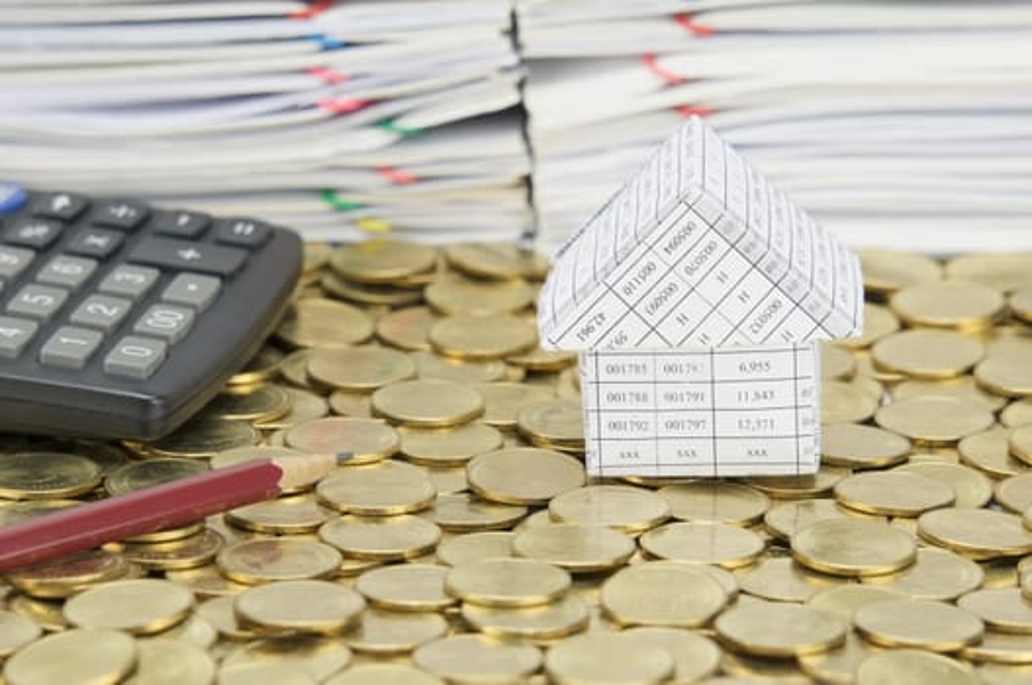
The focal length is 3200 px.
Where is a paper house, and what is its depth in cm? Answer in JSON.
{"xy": [700, 318], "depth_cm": 56.4}
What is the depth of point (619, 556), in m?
0.544
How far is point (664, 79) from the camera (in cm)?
66.2
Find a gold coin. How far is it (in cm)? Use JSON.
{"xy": [919, 625], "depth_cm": 52.3}
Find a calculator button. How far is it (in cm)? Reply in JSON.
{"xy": [188, 255], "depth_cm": 62.5}
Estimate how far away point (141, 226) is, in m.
0.641
